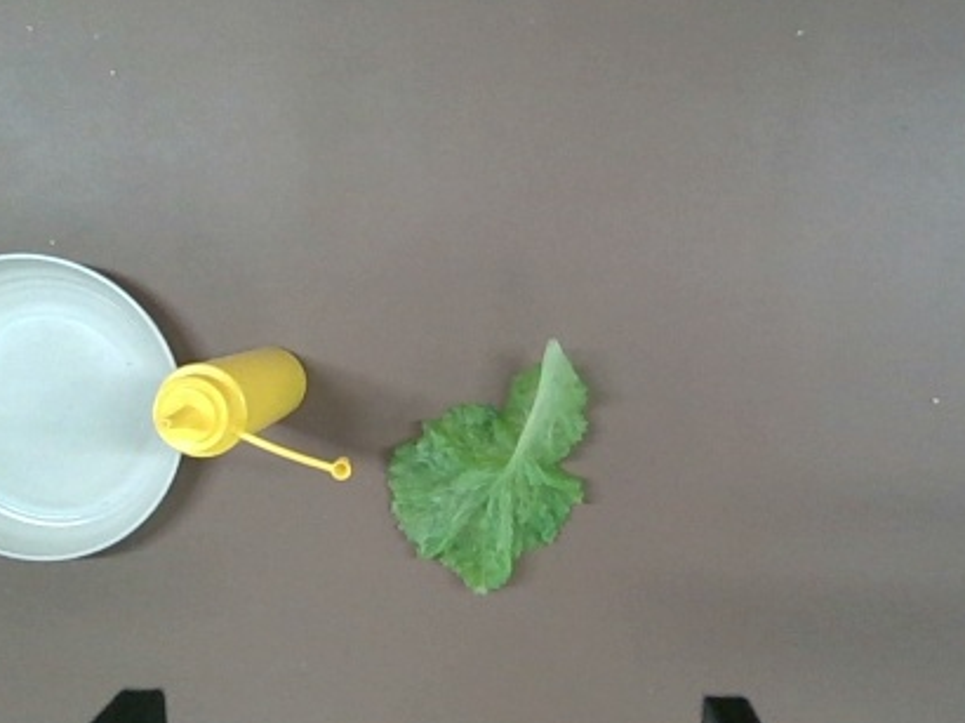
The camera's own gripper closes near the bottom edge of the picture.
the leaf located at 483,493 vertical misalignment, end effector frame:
down by 59mm
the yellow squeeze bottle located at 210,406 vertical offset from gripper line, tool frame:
up by 17mm
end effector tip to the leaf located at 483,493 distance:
425mm
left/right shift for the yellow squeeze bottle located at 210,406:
left by 129mm
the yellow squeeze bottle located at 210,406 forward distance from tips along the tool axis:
288mm
